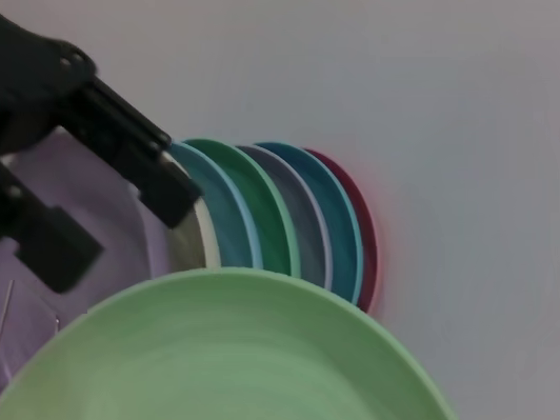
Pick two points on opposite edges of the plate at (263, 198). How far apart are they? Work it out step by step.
Actual span ~ 11.2 cm
Opposite edges: (215, 141), (299, 275)
Span in pixels = sqrt((299 - 215)**2 + (275 - 141)**2) = 158 px
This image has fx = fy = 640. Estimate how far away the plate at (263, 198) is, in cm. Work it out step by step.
Depth = focal length * actual span / span in pixels = 640 * 11.2 / 158 = 45.4 cm
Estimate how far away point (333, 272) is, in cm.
47.3
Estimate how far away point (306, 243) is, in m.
0.451
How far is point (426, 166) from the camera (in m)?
0.487
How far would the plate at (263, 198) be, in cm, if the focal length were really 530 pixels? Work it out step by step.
Depth = focal length * actual span / span in pixels = 530 * 11.2 / 158 = 37.6 cm
